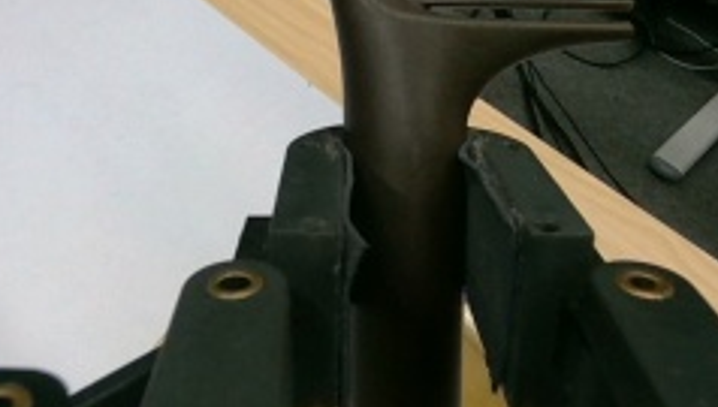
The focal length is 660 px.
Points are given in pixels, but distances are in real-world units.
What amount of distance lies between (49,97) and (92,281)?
12.6 centimetres

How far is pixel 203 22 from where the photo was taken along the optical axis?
42.2 cm

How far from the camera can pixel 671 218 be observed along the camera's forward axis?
1.25 m

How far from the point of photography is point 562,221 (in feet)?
0.25

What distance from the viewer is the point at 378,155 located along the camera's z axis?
0.09 metres

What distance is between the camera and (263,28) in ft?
1.50

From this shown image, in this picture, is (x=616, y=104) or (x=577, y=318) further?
(x=616, y=104)

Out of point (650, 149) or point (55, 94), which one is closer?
point (55, 94)

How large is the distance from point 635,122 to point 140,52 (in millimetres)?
1254

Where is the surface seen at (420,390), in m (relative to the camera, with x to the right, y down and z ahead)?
(0.009, 0.026, 0.095)

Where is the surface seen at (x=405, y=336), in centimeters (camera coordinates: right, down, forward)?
(0.7, 1.8, 9.5)

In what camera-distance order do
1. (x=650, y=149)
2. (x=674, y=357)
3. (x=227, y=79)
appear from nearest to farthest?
(x=674, y=357), (x=227, y=79), (x=650, y=149)

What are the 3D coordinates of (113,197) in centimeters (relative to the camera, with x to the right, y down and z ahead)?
(-12.3, -0.3, 32.6)

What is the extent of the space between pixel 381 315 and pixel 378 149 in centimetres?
2.3

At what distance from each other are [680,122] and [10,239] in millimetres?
1433

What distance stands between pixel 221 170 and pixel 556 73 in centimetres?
128.4

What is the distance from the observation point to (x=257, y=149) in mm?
360

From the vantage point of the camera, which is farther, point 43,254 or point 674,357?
point 43,254

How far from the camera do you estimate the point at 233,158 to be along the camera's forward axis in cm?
35.4

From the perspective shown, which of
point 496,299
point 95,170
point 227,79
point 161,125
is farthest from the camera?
point 227,79

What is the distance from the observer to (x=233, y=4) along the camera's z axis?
1.538 feet

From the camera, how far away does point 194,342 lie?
6.2cm

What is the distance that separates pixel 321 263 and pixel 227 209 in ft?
0.87
